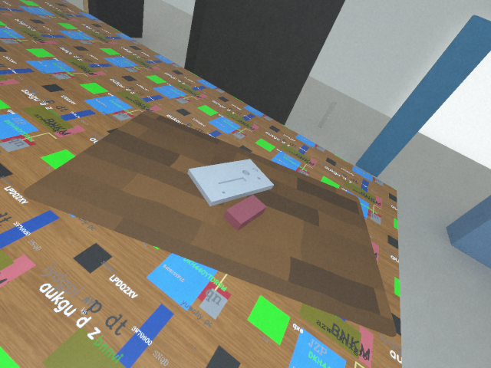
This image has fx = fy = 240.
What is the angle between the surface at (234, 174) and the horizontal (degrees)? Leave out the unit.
1
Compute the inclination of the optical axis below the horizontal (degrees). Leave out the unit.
38
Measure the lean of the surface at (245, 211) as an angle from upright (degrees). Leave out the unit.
90
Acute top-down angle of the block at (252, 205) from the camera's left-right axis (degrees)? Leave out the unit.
48
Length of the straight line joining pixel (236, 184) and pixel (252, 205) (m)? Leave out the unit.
0.05
